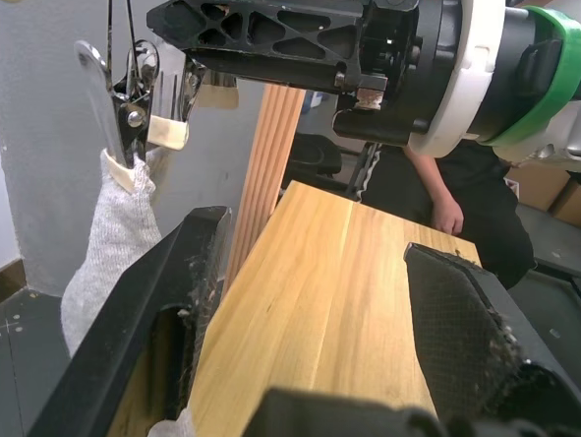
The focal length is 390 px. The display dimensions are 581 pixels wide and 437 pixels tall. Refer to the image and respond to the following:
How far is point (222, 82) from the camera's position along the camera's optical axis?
0.455 feet

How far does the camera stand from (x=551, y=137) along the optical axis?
0.127 meters

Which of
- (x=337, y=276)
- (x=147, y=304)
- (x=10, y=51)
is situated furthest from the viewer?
(x=10, y=51)

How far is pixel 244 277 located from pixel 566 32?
0.989ft

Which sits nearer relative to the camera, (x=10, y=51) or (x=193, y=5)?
(x=193, y=5)

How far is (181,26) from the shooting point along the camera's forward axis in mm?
121

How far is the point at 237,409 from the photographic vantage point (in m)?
0.256

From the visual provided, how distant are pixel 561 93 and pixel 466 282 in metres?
0.073

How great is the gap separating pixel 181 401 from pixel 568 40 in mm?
131

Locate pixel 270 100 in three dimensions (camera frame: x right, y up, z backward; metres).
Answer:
(-0.019, 0.111, -0.368)

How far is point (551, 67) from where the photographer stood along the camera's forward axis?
10.8 centimetres

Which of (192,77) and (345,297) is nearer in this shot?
(192,77)

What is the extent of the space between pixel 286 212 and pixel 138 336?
40.8cm

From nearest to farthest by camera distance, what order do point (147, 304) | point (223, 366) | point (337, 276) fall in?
point (147, 304) < point (223, 366) < point (337, 276)

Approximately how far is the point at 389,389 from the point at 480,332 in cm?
24.8

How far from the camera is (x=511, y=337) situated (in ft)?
0.207

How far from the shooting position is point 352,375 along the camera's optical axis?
0.964 feet

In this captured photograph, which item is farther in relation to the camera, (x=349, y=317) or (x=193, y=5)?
(x=349, y=317)

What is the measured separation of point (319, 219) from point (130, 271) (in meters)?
0.402

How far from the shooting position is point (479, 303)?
71mm

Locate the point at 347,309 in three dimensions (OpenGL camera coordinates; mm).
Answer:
(51, -83, -353)

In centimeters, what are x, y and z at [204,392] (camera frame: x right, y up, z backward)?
(-5.7, -11.6, -25.9)

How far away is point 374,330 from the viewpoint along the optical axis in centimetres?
33.6
